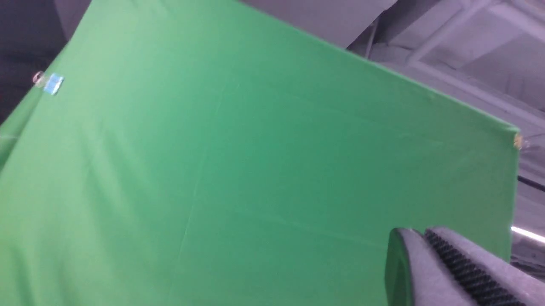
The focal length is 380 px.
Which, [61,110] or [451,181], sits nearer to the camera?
[61,110]

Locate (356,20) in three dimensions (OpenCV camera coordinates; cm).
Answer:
(27.2, -45.6, 127.8)

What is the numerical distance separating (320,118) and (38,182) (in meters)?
0.423

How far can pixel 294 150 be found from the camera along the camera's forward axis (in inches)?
24.26

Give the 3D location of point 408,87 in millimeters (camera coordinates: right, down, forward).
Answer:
(252, -132, 722)

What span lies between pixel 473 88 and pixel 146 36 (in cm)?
121.2

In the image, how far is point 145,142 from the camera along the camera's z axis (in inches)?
21.39

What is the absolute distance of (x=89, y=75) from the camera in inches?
21.71

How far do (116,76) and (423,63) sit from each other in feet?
3.587

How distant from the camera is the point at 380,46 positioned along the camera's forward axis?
133.7 centimetres

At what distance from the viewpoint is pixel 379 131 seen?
0.678 m

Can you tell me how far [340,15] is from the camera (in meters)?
1.274

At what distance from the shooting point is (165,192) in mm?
535

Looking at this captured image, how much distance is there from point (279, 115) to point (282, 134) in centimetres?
3.3

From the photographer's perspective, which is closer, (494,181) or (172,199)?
(172,199)

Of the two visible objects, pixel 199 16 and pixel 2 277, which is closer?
pixel 2 277

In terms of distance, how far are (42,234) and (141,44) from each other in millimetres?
299

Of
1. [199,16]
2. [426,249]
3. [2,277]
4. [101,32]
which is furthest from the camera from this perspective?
[199,16]

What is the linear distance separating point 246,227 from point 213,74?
24.4cm

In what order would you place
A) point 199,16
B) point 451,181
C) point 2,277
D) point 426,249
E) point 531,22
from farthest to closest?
point 531,22, point 451,181, point 199,16, point 2,277, point 426,249

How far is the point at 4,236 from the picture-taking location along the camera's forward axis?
1.574ft

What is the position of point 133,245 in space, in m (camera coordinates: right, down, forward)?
(-0.183, 0.114, 0.503)

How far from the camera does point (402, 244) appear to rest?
4.11 inches
